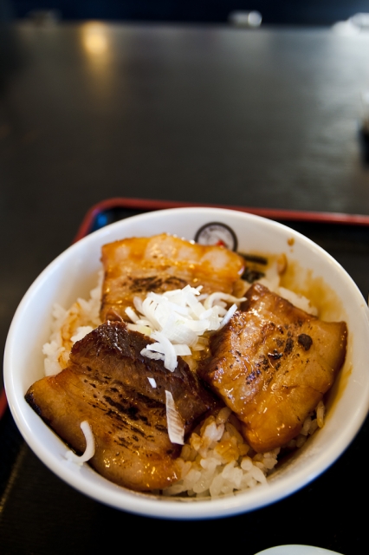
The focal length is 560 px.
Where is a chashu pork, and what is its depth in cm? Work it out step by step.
Position in the image: (121, 406)
Opposite edges: (69, 361), (177, 468)
Apparent span = √((177 − 69)² + (468 − 361)²) = 152 px
Physical span ≈ 4.8 cm
Distance = focal length × physical span ÷ apparent span = 560 × 4.8 ÷ 152 = 17.7 cm
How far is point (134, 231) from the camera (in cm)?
23.5
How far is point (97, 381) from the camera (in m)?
0.18
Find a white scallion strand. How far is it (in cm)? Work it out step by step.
Position in the image: (174, 421)
Opposite edges: (165, 389), (179, 444)
Apparent span = √((179 − 165)² + (444 − 389)²) = 57 px
Physical span ≈ 1.7 cm
Distance = focal length × physical span ÷ apparent span = 560 × 1.7 ÷ 57 = 16.7 cm
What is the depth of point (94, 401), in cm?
17.8
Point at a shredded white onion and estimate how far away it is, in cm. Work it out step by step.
Position in the image: (179, 321)
Opposite edges: (130, 329), (244, 299)
Apparent span = √((244 − 130)² + (329 − 299)²) = 118 px
Physical span ≈ 4.1 cm
Distance = focal length × physical span ÷ apparent span = 560 × 4.1 ÷ 118 = 19.5 cm
